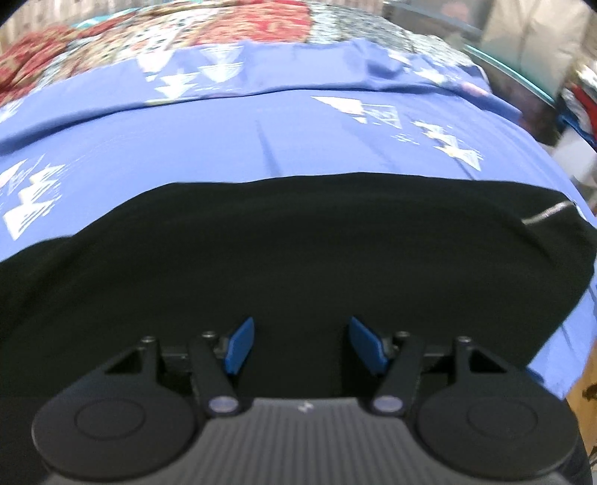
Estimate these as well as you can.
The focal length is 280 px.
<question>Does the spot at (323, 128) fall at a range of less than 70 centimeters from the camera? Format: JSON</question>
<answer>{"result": true}</answer>
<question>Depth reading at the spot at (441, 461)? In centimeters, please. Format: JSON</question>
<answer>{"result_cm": 3.8}</answer>
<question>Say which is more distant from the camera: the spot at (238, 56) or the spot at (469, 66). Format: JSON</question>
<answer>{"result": "spot at (469, 66)"}</answer>
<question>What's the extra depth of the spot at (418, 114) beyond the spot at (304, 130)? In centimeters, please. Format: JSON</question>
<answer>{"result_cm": 9.2}</answer>
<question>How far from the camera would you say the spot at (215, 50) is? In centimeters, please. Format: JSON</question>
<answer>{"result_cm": 39.6}</answer>
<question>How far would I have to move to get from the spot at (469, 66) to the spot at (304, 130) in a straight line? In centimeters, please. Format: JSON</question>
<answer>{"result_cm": 65.9}</answer>
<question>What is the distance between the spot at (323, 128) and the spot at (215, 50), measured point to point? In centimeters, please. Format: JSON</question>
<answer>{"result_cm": 29.8}</answer>
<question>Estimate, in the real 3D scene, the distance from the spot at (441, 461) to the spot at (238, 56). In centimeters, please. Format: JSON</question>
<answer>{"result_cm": 56.9}</answer>
